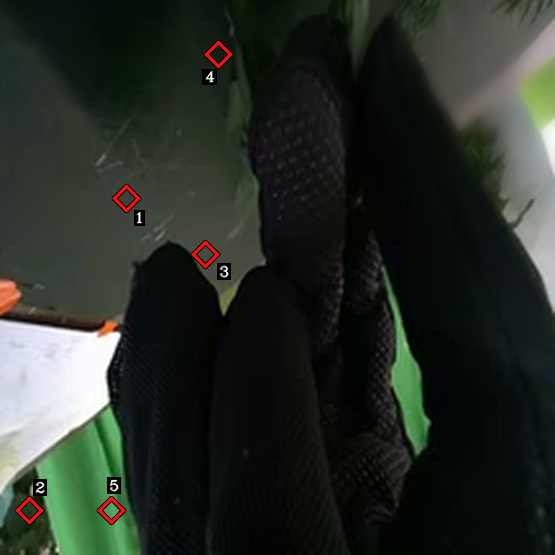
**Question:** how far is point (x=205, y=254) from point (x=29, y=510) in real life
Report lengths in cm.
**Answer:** About 291.4 cm, straight-line.

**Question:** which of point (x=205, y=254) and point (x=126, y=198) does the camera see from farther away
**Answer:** Point (x=205, y=254) is further away.

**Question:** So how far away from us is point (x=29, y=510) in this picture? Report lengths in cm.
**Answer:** Around 220.5 cm.

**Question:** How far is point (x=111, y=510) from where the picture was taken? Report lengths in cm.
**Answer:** 119.2 cm or so.

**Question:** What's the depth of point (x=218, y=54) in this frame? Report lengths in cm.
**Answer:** Roughly 9.1 cm.

